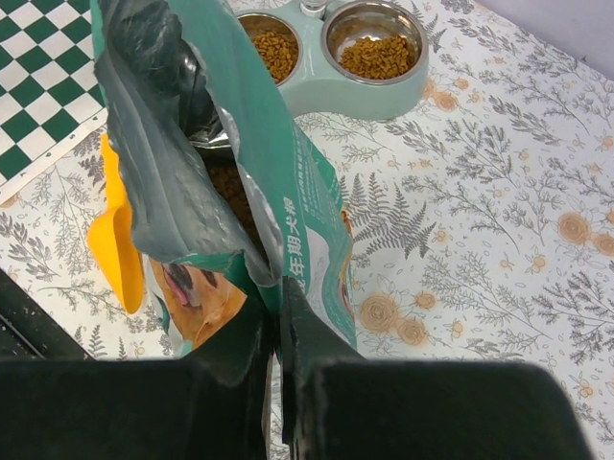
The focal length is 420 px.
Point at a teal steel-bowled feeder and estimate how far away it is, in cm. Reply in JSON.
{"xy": [318, 88], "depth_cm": 50.7}
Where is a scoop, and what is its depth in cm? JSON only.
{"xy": [112, 249], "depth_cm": 42.2}
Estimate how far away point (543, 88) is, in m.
0.560
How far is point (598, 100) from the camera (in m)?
0.555
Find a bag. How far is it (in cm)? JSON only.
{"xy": [200, 241], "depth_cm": 11.4}
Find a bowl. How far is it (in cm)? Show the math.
Location: (364, 19)
Edge pixels: (321, 42), (427, 42)
Span in pixels = 427 − 321 = 106 px
Real span ≈ 13.2 cm
Depth = focal length × real span ÷ span in pixels = 420 × 13.2 ÷ 106 = 52.3 cm
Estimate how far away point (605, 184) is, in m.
0.516
